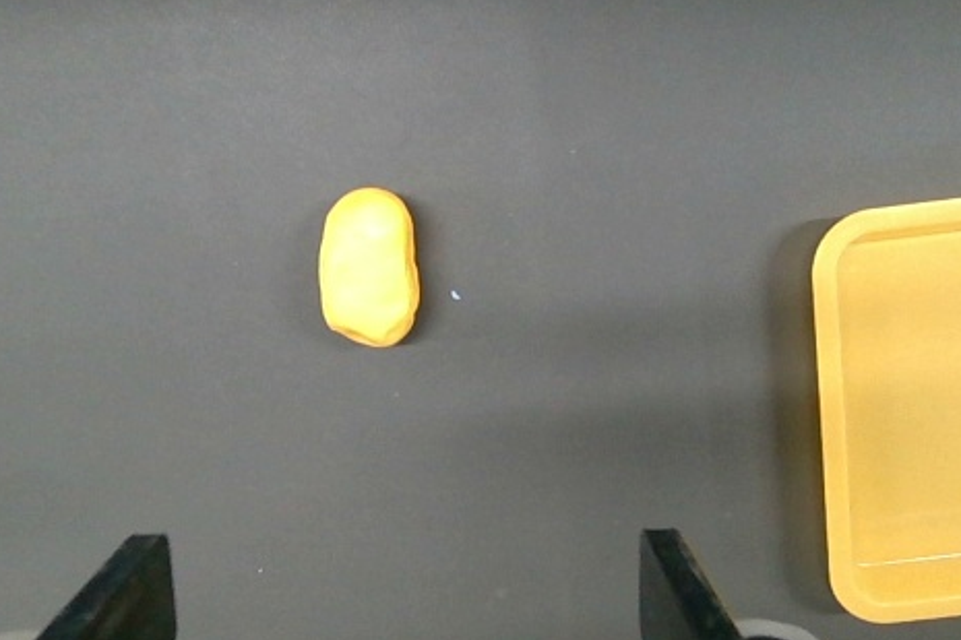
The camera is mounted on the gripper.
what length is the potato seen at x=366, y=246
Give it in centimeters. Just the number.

8.8

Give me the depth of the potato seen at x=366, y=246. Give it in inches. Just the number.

17.5

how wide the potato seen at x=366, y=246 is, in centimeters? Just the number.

5.5

